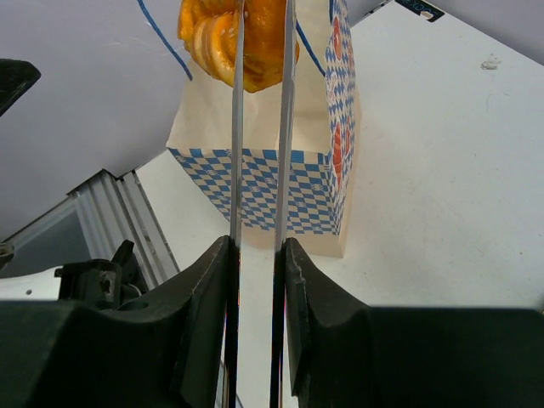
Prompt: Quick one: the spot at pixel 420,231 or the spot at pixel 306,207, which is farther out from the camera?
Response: The spot at pixel 420,231

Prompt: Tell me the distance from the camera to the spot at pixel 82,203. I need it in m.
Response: 0.691 m

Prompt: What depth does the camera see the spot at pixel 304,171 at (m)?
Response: 0.287 m

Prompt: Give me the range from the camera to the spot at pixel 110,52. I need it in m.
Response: 0.539 m

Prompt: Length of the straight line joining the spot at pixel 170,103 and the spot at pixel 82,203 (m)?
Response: 0.280 m

